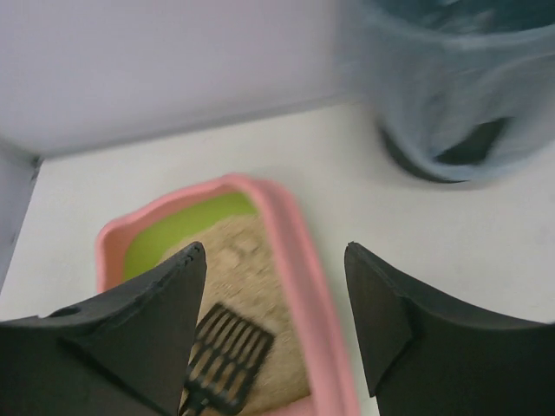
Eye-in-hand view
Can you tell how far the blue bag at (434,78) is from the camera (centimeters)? 27.0
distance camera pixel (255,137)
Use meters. 0.599
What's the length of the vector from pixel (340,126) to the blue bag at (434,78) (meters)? 0.288
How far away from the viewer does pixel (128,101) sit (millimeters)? 613
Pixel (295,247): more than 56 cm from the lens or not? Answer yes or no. no
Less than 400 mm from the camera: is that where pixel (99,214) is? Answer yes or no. no
